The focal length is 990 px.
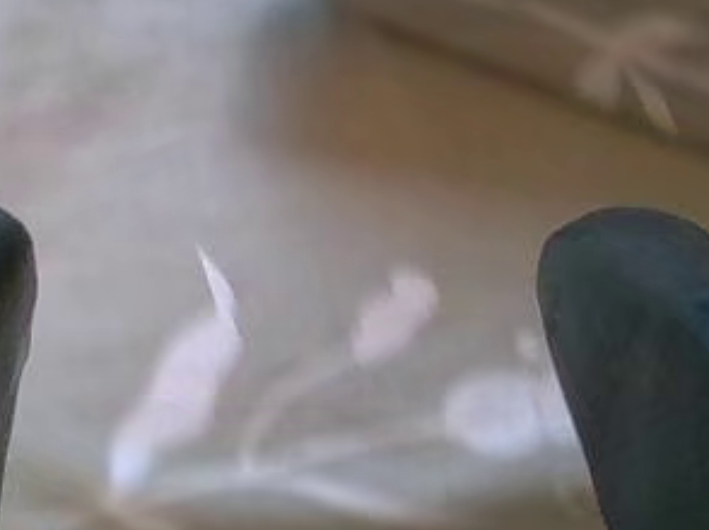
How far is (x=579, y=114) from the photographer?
1.009 feet

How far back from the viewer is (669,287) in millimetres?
85

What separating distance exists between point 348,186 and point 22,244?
199mm

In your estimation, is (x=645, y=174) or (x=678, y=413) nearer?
(x=678, y=413)

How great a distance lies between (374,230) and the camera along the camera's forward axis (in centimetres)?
29.2

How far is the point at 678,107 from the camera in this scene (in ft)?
0.964

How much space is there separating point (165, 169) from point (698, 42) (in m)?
0.152

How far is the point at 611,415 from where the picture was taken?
96mm

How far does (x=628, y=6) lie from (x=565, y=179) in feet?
0.184

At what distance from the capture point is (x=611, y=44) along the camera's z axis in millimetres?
282

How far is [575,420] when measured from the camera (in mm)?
106

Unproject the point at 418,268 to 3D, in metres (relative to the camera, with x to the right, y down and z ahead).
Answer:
(0.018, 0.001, 0.291)

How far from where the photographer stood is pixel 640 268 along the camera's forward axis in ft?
0.296

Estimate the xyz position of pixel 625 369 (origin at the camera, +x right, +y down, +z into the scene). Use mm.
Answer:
(24, 9, 91)

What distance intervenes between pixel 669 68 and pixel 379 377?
0.118 m

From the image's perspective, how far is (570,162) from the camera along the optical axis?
304 mm

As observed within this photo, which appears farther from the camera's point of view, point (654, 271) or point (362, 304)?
point (362, 304)

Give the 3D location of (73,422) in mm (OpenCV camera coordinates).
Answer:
(-78, 44, 267)

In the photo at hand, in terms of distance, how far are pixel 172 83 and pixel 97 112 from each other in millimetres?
25

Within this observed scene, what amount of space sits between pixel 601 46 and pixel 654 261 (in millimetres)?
206

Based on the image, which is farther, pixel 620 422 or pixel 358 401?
pixel 358 401
